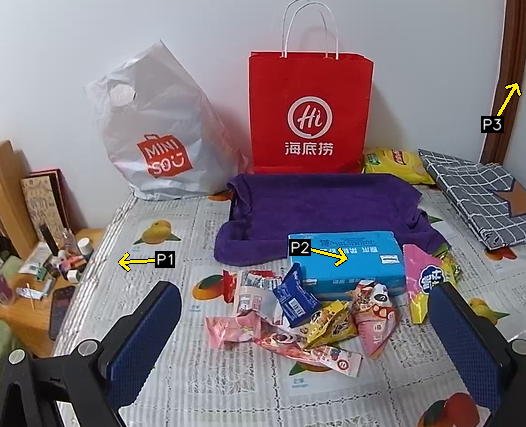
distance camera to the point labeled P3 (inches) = 20.5
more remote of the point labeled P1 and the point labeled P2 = point labeled P1
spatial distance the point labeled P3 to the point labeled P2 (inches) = 28.1
